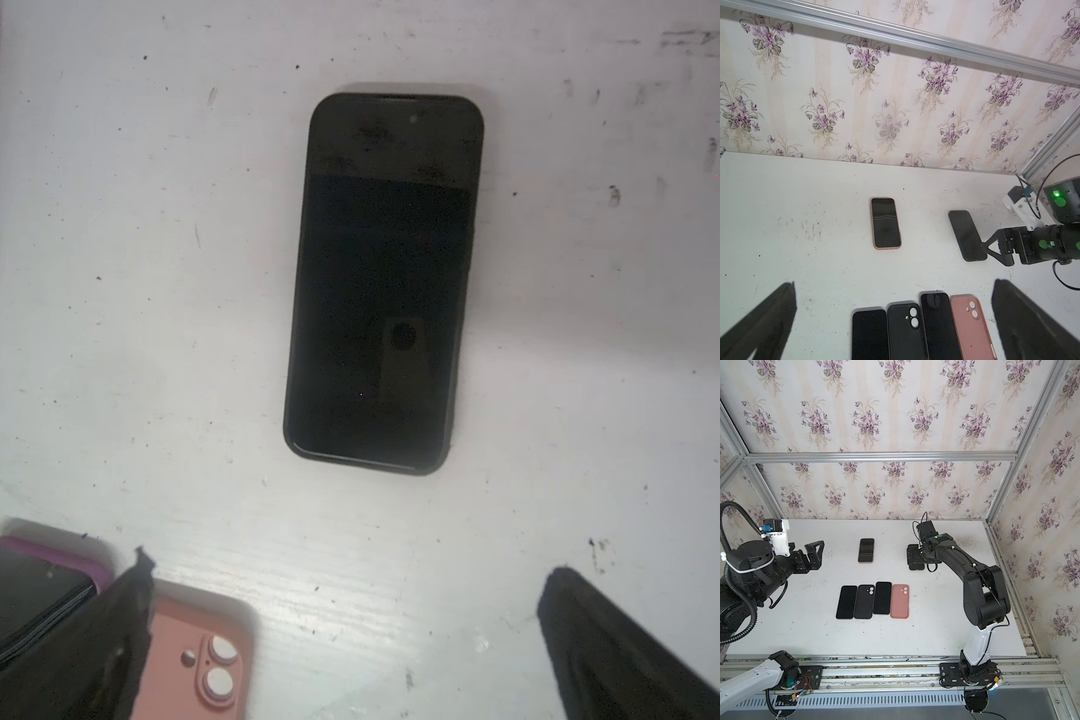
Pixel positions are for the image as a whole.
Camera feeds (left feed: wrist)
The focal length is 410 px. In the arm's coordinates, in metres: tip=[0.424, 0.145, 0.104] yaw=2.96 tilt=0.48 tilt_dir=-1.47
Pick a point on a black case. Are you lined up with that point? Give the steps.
Black case: pixel (385, 280)
Going straight down, the gripper lands at: (369, 472)
Error right in the picture ≈ 0.008 m
Error up in the picture ≈ 0.080 m
Picture right, in the arm's axes = (cos(yaw), sin(yaw)) = (cos(2.96), sin(2.96)) = (-0.984, 0.181)
Picture up, in the arm's axes = (-sin(yaw), cos(yaw)) = (-0.181, -0.984)
Move = error right × picture right + error up × picture up = 0.008 × (-0.984, 0.181) + 0.080 × (-0.181, -0.984) = (-0.022, -0.077) m
Target = tip + move = (0.424, 0.145) + (-0.022, -0.077) = (0.402, 0.068) m
Distance to move = √((-0.022)² + (-0.077)²) = 0.080 m
Lined up (within 0.02 m)? 0.080 ≥ 0.02, so no
